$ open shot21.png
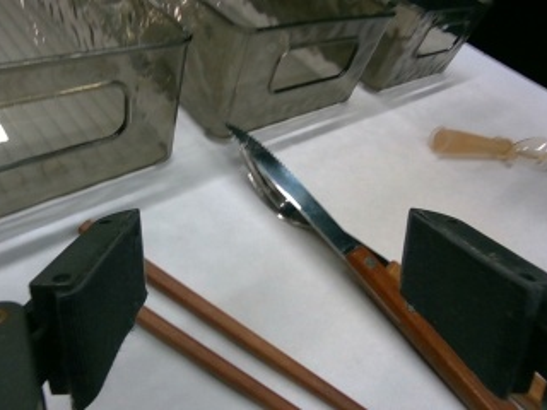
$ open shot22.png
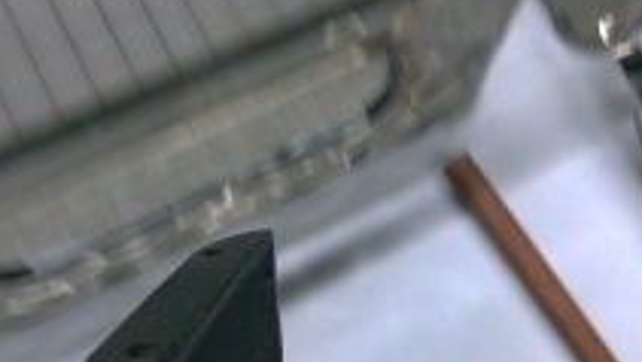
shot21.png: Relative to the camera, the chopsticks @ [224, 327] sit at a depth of 16cm.
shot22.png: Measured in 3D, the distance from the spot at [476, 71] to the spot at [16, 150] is 10cm.
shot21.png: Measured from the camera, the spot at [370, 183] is 26cm away.
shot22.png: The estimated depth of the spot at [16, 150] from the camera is 10cm.
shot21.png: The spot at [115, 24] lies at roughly 21cm from the camera.
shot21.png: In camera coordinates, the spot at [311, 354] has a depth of 17cm.
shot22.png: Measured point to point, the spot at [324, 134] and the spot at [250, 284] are 6cm apart.
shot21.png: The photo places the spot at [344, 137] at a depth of 29cm.
